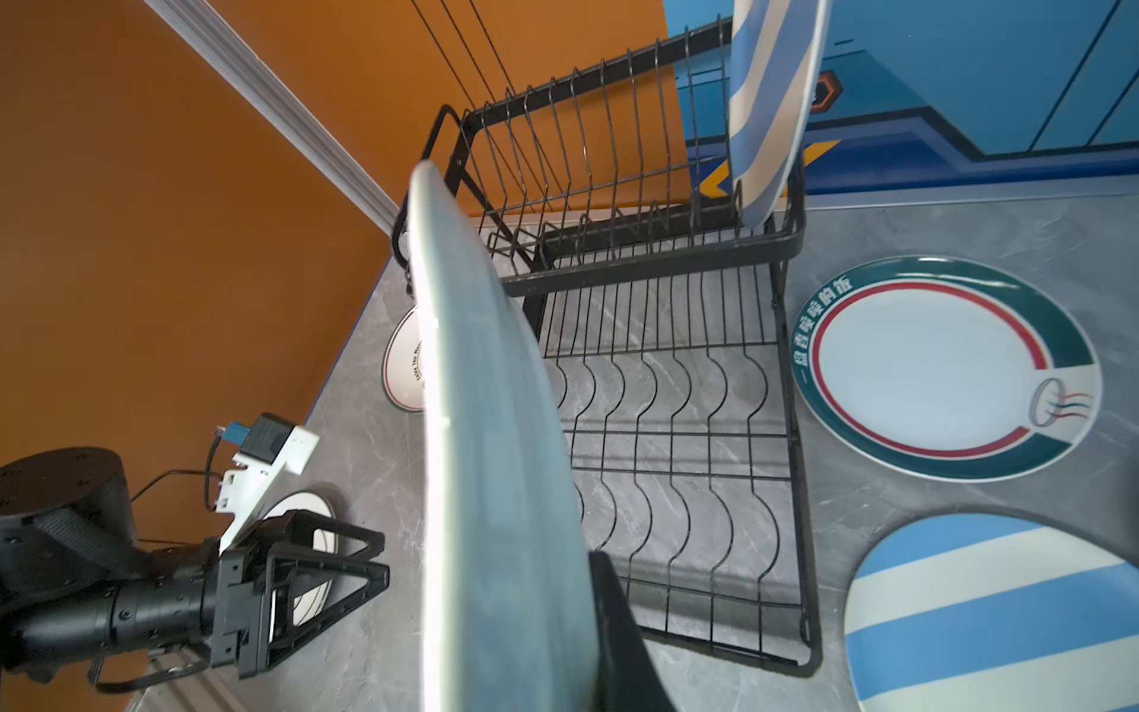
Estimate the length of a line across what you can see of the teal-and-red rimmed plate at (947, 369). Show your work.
True size ≈ 19.4 cm
Edges: (940, 478), (948, 258)
Size in pixels = sqrt((948 - 940)^2 + (478 - 258)^2) = 220 px
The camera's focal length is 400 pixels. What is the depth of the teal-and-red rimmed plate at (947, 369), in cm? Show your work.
Depth = focal length * true size / size in pixels = 400 * 19.4 / 220 = 35.3 cm
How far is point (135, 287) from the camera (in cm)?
53.2
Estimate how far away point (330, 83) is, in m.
0.609
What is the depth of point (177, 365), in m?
0.572
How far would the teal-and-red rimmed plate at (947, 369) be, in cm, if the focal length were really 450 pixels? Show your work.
Depth = focal length * true size / size in pixels = 450 * 19.4 / 220 = 39.7 cm
